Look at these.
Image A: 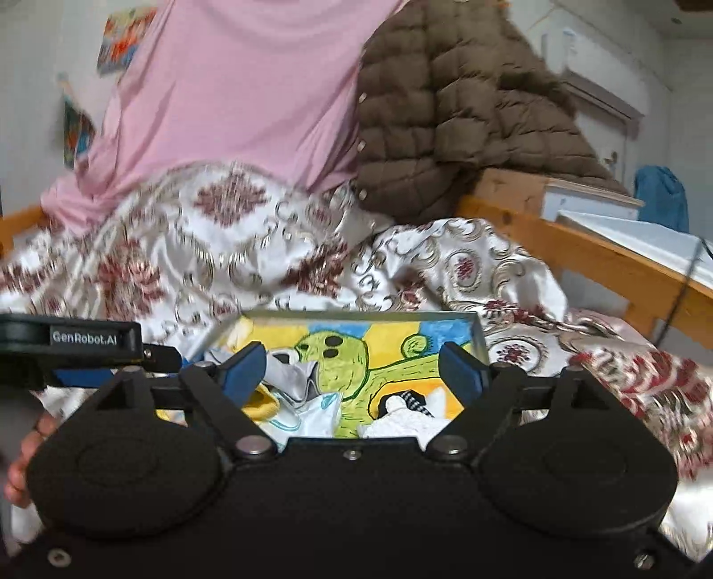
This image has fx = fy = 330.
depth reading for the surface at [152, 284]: 50.1 cm.
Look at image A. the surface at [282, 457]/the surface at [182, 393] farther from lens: The surface at [182, 393].
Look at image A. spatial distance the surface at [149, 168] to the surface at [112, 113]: 24.7 cm.
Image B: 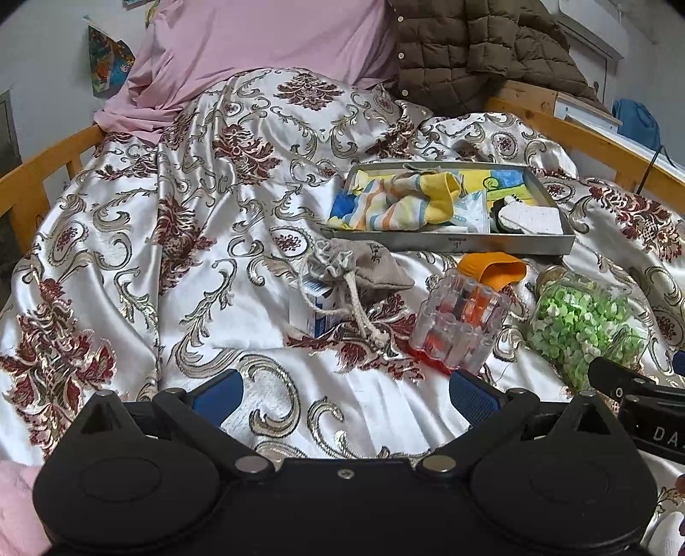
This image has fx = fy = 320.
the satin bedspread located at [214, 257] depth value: 38.9 cm.
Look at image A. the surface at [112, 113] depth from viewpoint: 67.5 cm.
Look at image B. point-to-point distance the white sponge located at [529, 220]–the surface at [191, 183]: 56.3 cm.
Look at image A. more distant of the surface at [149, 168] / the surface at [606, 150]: The surface at [606, 150].
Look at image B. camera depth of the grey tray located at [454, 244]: 41.4 cm.
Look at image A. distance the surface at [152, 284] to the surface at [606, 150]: 193.8 cm.
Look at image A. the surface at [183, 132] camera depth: 79.1 cm.
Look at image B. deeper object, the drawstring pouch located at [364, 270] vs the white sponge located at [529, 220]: The white sponge.
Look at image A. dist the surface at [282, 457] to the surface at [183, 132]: 101.7 cm.
